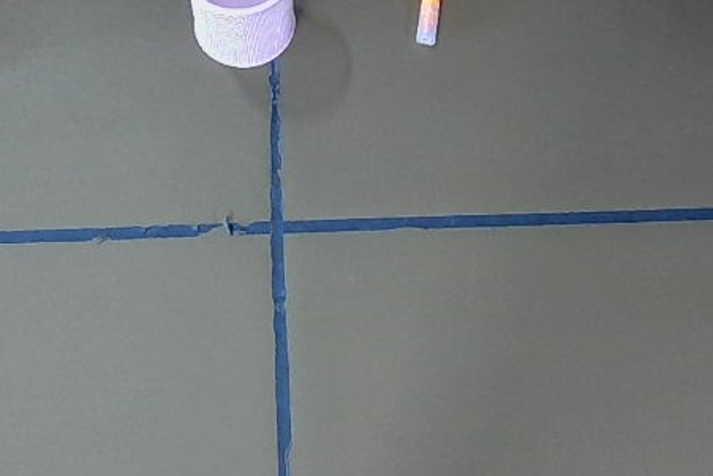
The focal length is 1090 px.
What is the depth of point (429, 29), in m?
0.91
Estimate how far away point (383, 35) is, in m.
0.90
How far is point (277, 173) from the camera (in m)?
0.85
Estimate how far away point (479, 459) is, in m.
0.78
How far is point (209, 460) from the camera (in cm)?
76.5
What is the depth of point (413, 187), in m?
0.85
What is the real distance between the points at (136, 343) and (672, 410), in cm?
39.3
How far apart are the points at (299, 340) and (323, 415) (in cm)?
5.6
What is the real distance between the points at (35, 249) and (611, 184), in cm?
44.7
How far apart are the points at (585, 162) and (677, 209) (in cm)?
7.9
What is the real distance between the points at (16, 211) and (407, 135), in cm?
30.8
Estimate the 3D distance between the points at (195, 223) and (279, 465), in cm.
18.9
